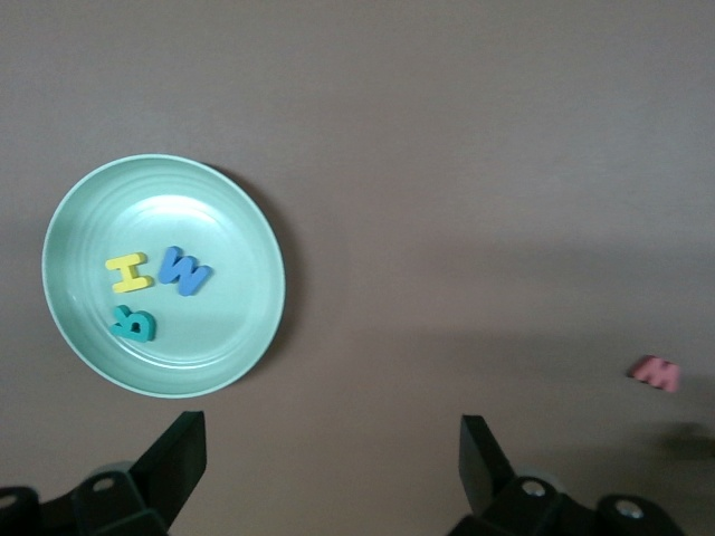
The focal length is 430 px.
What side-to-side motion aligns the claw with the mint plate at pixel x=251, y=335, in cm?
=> Left: 8.2 centimeters.
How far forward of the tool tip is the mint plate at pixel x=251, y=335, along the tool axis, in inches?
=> About 7.9 inches.
